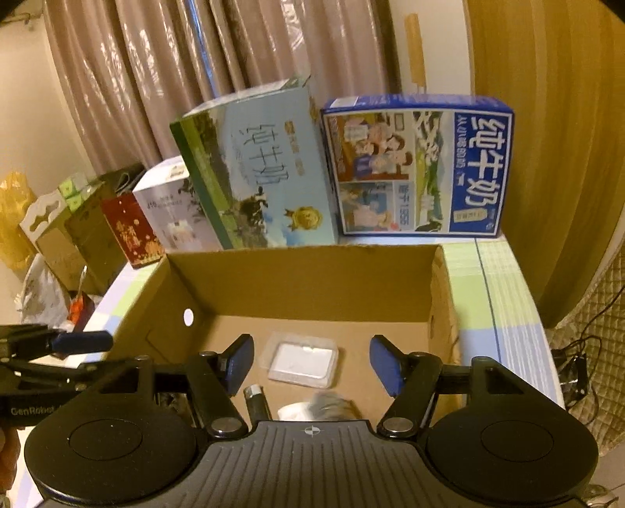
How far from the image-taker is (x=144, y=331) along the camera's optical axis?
0.985ft

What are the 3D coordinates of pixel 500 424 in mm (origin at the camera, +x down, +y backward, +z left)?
(35, -50, -43)

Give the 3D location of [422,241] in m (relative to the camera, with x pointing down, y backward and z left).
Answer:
(-0.047, -0.456, -0.181)

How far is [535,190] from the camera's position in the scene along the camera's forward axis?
17.51 inches

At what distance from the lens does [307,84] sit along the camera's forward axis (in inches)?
12.66

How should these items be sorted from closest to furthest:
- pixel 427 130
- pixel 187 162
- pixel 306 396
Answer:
pixel 306 396
pixel 427 130
pixel 187 162

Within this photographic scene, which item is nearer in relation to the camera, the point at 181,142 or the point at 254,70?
the point at 181,142

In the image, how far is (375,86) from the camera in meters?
1.041

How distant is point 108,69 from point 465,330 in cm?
178.2

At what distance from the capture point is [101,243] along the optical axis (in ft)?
3.334

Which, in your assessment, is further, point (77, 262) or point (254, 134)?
point (77, 262)

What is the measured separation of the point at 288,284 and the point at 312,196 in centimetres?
14.6

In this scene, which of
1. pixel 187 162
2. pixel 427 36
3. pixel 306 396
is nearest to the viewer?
pixel 306 396

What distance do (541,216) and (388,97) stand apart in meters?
0.423

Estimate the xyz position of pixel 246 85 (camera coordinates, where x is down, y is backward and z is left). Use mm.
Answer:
(-818, -1090, 290)

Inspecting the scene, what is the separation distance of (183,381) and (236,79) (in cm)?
131.9

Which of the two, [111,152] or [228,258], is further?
[111,152]

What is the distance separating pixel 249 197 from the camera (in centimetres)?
42.3

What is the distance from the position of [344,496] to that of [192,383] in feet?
0.176

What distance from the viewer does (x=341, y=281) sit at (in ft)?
1.046

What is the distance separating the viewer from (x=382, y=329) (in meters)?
0.355

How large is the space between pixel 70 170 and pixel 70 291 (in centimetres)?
103.3

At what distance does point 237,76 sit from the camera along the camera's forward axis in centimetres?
103.3
